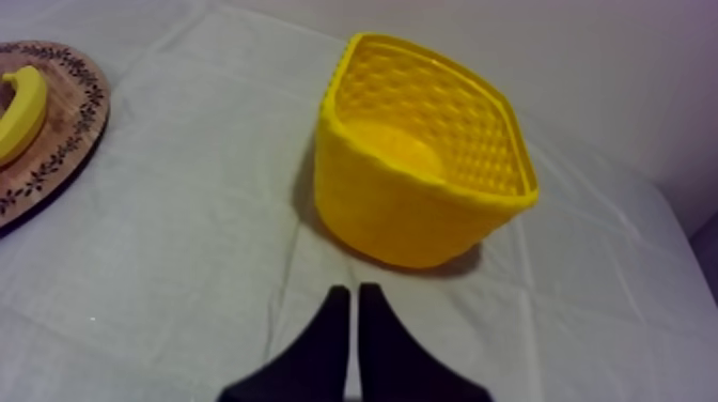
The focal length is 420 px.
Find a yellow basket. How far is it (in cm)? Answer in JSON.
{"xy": [424, 178], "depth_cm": 24.4}
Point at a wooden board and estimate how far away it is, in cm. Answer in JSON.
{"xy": [38, 174], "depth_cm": 24.6}
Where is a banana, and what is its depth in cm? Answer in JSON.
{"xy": [24, 118], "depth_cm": 25.3}
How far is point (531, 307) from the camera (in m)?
0.352
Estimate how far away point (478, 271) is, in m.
0.361
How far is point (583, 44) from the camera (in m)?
0.559
